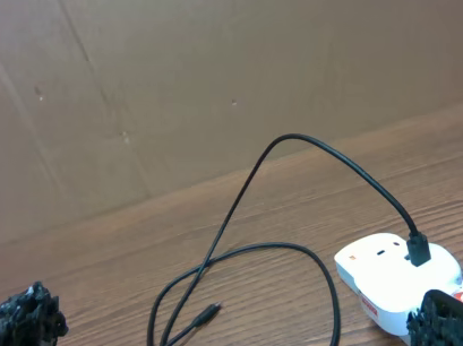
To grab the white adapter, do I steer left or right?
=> right
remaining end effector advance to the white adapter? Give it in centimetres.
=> 13.4 cm
